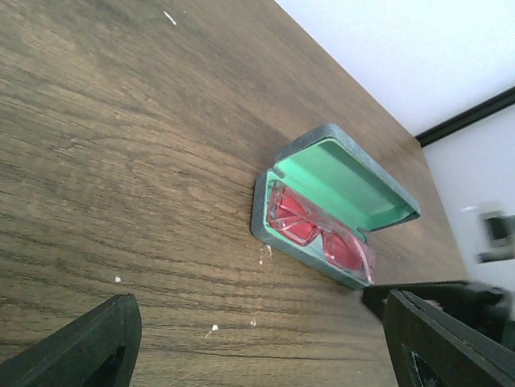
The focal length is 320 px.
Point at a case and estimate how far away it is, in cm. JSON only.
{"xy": [324, 167], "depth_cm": 28.8}
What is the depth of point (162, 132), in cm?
23.4
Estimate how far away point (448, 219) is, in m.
0.784
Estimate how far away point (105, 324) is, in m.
0.075
